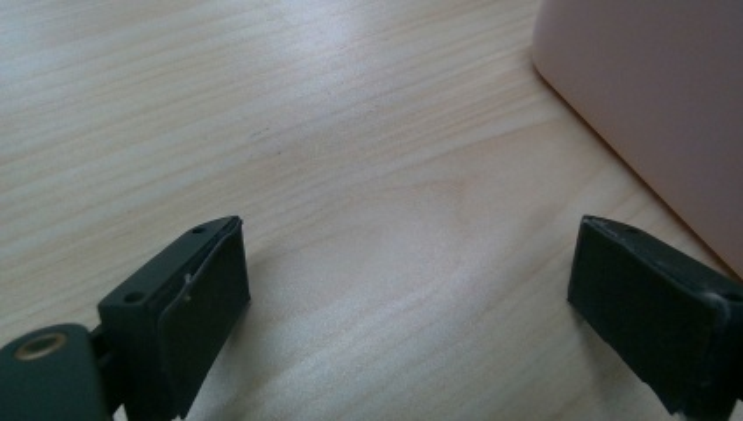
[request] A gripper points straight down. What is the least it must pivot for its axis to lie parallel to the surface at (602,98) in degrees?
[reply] 6
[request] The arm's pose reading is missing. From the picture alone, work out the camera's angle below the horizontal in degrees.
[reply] 62
